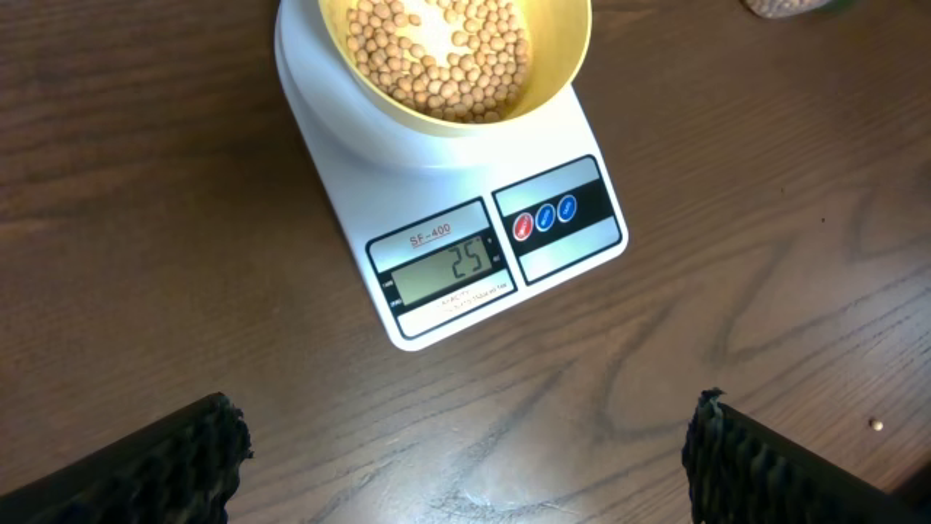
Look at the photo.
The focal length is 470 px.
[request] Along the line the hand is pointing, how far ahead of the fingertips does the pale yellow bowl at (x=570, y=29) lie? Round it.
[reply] To be level with the pale yellow bowl, the gripper must still advance 17 cm.
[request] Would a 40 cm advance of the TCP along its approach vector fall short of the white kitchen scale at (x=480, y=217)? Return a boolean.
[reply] False
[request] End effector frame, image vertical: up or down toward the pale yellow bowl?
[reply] In the camera picture, the jaws need to travel toward the pale yellow bowl by going up.
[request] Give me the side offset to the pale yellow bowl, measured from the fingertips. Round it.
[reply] The arm's lateral step to align the jaws with the pale yellow bowl is 5 cm right.
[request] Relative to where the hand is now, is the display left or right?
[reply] The side of the gripper that the display is on is the left.
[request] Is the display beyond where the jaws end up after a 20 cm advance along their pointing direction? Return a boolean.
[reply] False
